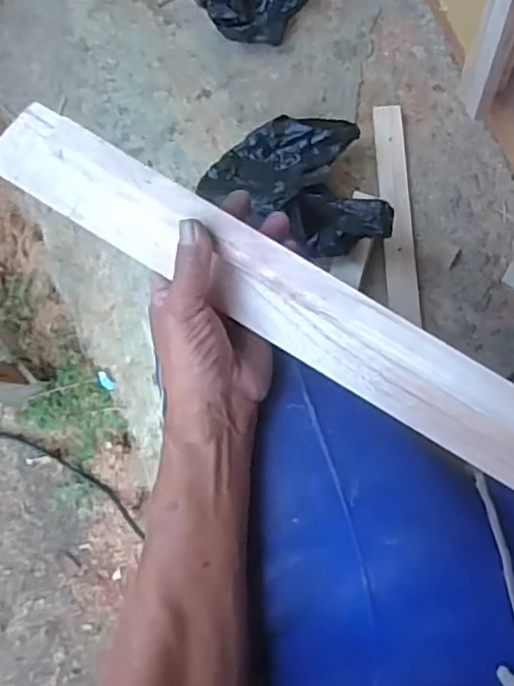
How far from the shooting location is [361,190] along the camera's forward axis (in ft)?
2.407

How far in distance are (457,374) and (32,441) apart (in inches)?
25.70

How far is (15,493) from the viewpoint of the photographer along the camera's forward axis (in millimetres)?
890

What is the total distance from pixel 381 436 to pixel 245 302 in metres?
0.137

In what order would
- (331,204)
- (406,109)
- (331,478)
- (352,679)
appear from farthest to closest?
(406,109)
(331,204)
(331,478)
(352,679)

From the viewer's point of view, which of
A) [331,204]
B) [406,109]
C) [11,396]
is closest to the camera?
[331,204]

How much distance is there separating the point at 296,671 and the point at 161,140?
615 millimetres

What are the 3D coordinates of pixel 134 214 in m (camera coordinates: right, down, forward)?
(-0.082, -0.090, 0.446)

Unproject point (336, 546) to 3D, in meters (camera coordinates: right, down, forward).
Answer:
(0.054, 0.131, 0.422)

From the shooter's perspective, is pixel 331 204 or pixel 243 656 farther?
pixel 331 204

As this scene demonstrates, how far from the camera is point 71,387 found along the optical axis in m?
0.874

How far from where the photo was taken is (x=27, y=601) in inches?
34.13

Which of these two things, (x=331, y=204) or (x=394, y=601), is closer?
(x=394, y=601)

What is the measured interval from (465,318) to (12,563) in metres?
0.642

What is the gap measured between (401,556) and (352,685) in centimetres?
7.6

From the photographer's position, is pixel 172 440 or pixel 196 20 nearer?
pixel 172 440

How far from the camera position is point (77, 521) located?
0.869 m

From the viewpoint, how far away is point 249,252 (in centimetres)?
42.2

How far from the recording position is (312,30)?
0.775 meters

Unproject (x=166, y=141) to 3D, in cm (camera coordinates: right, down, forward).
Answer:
(-11.0, -25.4, 79.5)

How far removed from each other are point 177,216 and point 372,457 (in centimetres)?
21.4

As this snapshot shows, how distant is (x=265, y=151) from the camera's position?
27.01 inches

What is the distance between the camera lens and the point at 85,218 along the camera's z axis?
0.456m
